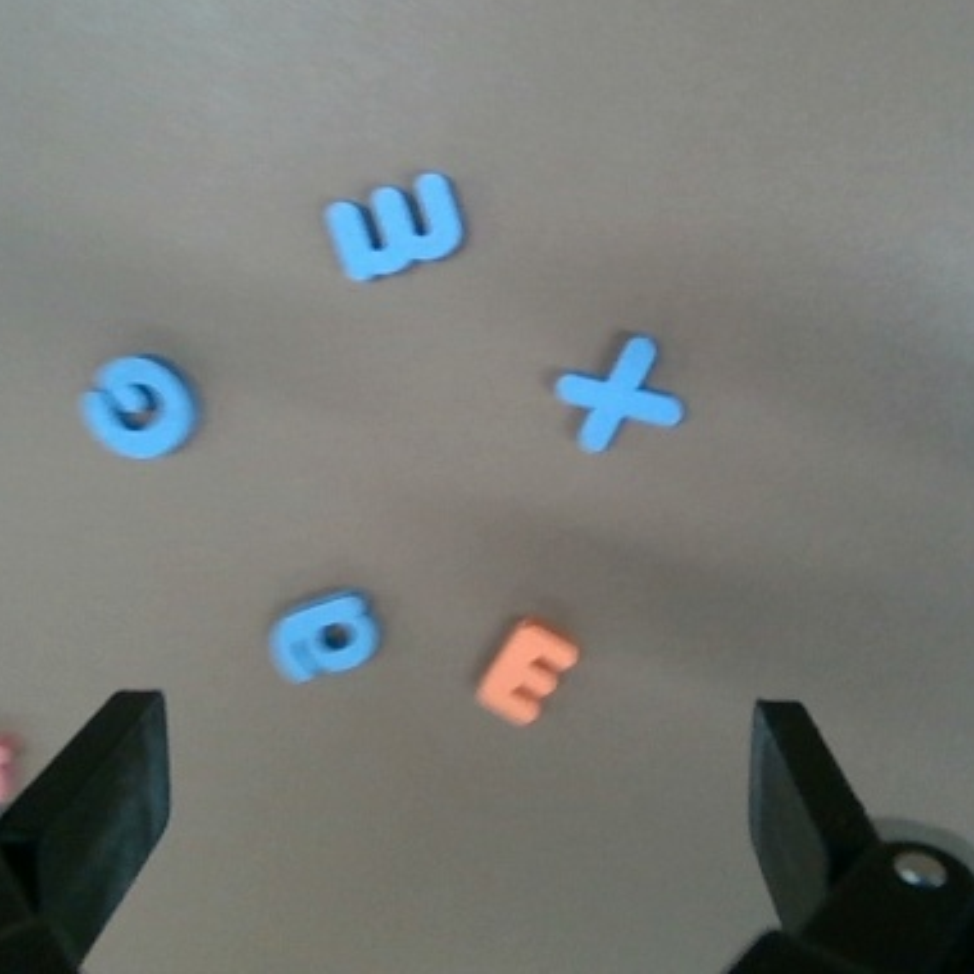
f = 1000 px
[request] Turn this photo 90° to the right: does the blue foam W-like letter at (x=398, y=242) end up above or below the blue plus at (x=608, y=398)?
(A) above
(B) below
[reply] (A) above
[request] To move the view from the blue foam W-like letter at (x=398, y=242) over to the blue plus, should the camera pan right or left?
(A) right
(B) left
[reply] (A) right
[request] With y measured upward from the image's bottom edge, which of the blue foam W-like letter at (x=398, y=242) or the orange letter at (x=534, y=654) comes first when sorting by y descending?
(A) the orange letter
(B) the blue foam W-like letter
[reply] (B) the blue foam W-like letter
